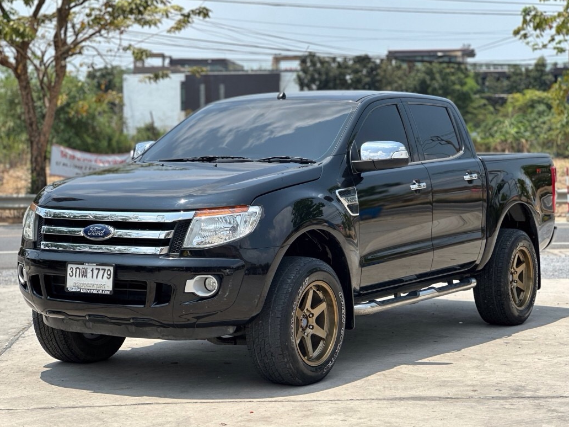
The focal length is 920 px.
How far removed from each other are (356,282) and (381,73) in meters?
65.9

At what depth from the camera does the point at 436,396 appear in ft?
16.7

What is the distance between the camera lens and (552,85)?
2303cm

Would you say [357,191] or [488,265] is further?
[488,265]

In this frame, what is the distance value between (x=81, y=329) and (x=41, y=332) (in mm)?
753

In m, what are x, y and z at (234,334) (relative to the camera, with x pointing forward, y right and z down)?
(5.20, -0.28, 0.68)

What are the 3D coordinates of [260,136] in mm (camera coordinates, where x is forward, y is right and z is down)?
(6259, -163, -523)

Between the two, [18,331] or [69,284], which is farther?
[18,331]

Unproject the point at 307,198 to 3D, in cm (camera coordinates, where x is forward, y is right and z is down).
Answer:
(538, 14, -9)

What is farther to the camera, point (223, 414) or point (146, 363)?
point (146, 363)

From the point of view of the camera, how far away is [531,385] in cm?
535

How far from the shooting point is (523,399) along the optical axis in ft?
16.5

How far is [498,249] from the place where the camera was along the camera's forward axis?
290 inches

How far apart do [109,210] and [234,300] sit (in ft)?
2.84

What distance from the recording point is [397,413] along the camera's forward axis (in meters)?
4.73

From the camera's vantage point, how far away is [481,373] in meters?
5.68

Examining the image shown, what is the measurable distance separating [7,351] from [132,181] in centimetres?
197

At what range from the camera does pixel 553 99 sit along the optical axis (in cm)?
2258

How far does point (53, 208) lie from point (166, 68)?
70.5 metres

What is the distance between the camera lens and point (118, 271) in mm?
4986

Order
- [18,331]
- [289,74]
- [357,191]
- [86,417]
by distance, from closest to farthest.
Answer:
[86,417], [357,191], [18,331], [289,74]

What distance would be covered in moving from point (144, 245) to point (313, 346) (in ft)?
4.04

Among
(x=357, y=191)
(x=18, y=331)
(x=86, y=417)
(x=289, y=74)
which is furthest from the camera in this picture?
(x=289, y=74)
